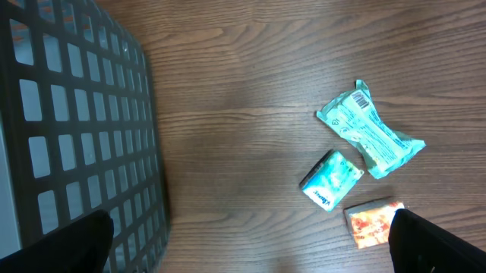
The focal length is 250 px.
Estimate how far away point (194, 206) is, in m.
0.396
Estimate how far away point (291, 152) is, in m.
0.371
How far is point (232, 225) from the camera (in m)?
0.391
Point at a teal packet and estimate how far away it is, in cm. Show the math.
Position in the image: (387, 147)
Opposite edges: (339, 96), (403, 164)
Span in pixels = sqrt((403 - 339)^2 + (164 - 96)^2) = 93 px
True span ≈ 12.2 cm
Distance from the camera = focal length * true span / span in pixels = 250 * 12.2 / 93 = 32.8 cm
